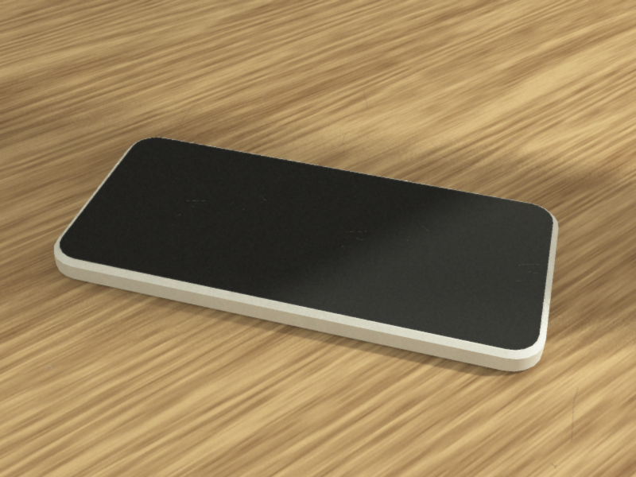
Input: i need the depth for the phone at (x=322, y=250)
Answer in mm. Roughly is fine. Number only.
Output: 285
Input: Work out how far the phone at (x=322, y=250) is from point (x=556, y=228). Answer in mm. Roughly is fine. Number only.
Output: 78
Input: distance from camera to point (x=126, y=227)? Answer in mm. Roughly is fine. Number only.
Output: 292
